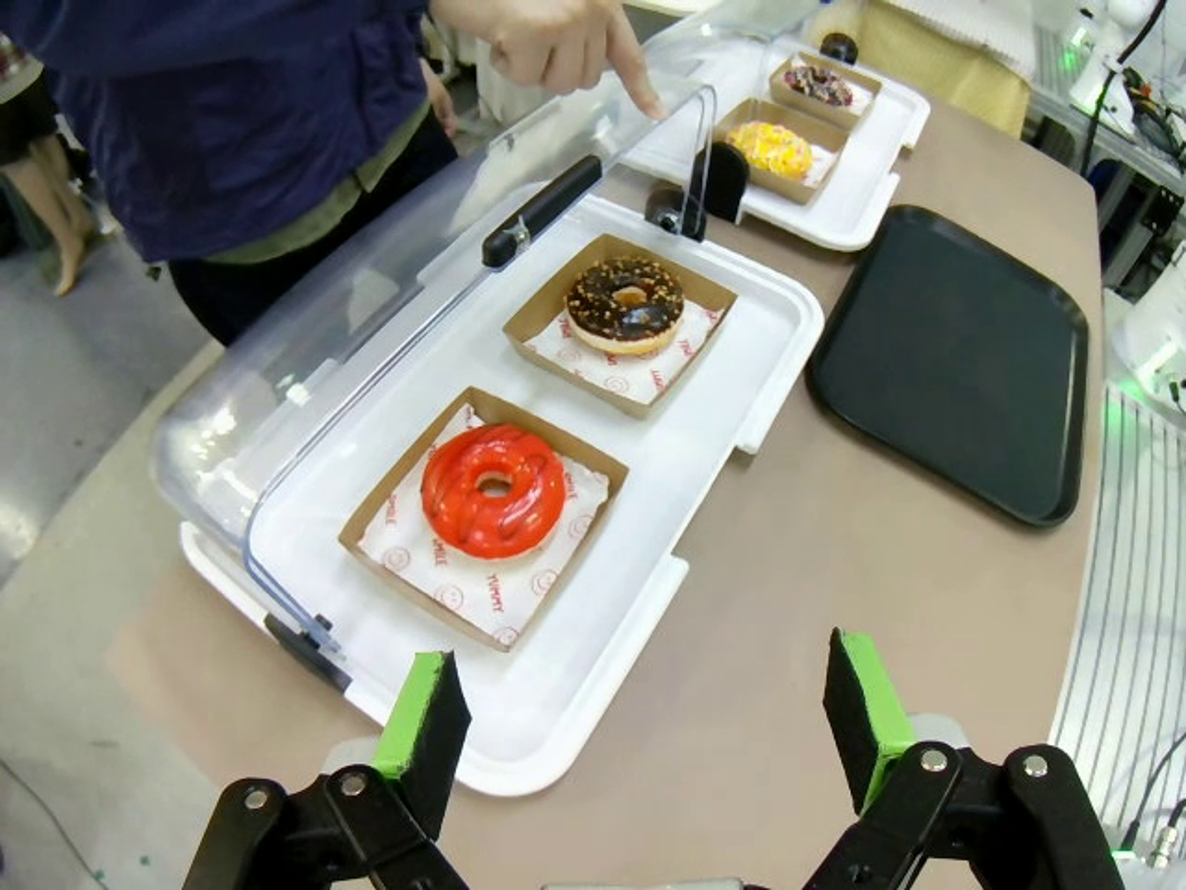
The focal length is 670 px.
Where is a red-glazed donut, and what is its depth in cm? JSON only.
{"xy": [488, 527], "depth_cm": 40.1}
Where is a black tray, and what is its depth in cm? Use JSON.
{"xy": [953, 353], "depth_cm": 55.7}
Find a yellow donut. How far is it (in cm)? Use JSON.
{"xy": [771, 149], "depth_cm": 63.0}
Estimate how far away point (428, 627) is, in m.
0.401
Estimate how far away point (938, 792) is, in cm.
8.3
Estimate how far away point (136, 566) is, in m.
1.254
